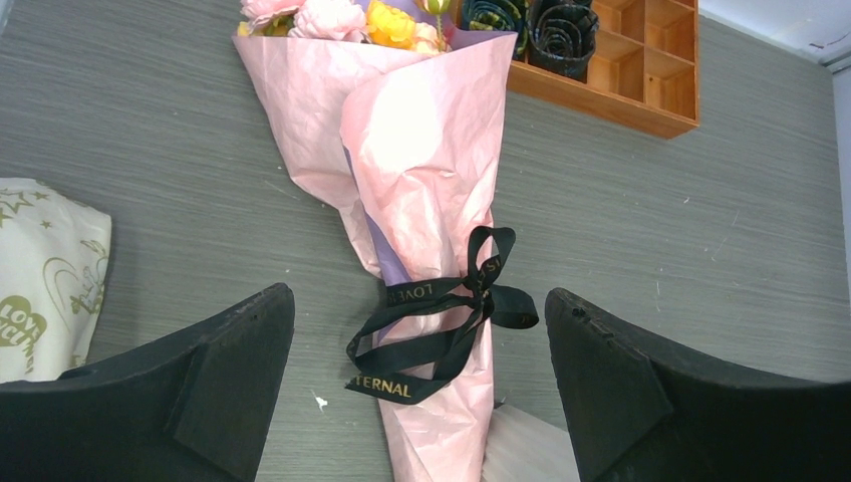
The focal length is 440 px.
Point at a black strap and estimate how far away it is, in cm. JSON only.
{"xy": [501, 303], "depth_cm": 39.6}
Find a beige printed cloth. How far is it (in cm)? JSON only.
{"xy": [54, 230], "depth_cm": 30.6}
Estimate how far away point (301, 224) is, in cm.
42.4
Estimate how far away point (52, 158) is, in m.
0.367
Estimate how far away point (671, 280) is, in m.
0.561
